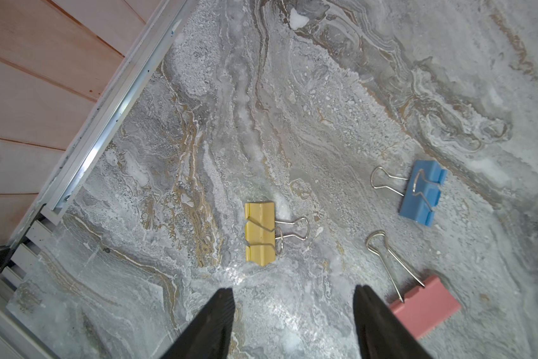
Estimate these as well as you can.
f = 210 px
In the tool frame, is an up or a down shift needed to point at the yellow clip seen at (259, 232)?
down
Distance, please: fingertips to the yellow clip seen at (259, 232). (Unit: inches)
approximately 3.7 in
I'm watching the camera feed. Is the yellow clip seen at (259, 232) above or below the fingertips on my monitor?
above
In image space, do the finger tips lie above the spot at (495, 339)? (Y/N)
Y
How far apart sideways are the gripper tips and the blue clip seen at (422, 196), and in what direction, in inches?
4.3 in to the right
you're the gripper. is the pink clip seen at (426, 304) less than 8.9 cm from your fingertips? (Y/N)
N
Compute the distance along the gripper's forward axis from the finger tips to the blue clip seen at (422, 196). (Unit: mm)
approximately 89 mm
